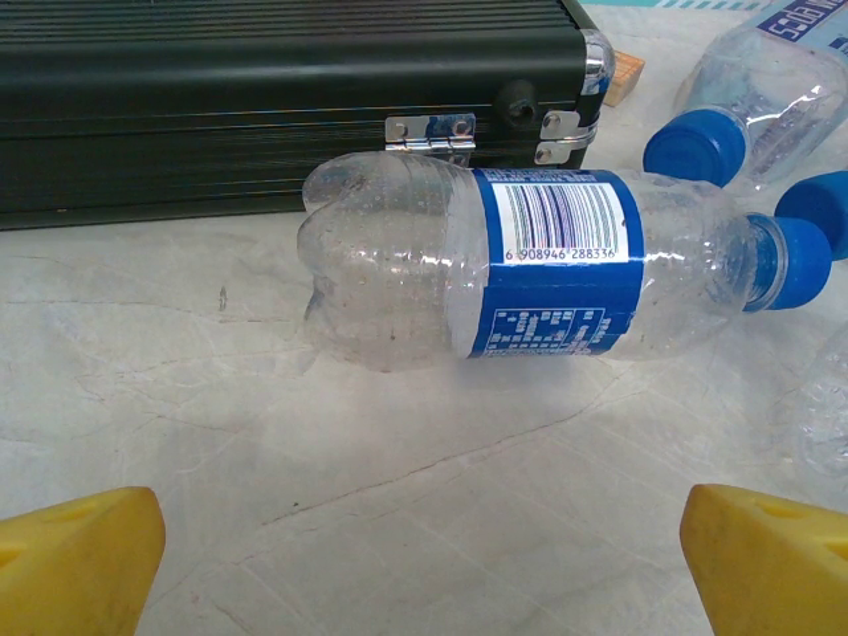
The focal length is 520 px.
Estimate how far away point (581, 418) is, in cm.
16.1
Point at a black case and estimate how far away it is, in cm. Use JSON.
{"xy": [149, 109], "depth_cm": 15.9}
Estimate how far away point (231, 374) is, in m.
0.165
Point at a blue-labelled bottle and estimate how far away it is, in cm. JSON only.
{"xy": [437, 259], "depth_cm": 12.8}
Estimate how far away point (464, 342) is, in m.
0.140
